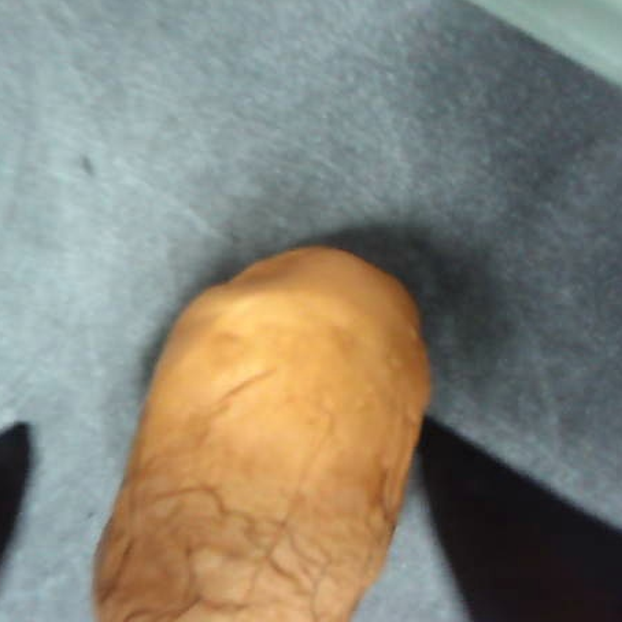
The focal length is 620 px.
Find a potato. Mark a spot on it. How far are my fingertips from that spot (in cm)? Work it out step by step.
Where the fingertips would meet: pixel (226, 439), depth ~ 12.3 cm
Potato: pixel (258, 504), depth ~ 10.0 cm
Forward = object depth - fingertip depth = 10.0 - 12.3 = -2.3 cm
Right of the fingertips ~ 0.5 cm
Down from the fingertips ~ 0.5 cm
Total distance = sqrt(forward**2 + right**2 + down**2) = sqrt((-2.3)**2 + 0.5**2 + 0.5**2) = 2.4 cm
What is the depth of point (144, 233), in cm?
14.7
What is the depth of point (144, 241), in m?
0.148
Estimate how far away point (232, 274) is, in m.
0.144
